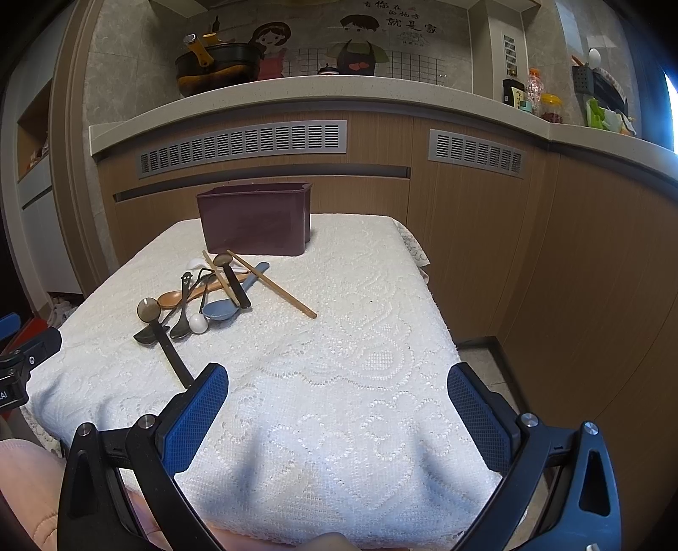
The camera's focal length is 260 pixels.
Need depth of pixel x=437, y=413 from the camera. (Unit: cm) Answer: 17.6cm.
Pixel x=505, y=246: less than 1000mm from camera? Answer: Yes.
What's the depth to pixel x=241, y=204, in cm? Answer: 36.7cm.
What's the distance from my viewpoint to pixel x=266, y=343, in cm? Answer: 24.3cm.
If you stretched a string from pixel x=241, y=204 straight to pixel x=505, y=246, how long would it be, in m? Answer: 0.697m.
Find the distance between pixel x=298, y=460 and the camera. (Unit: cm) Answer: 14.6cm.
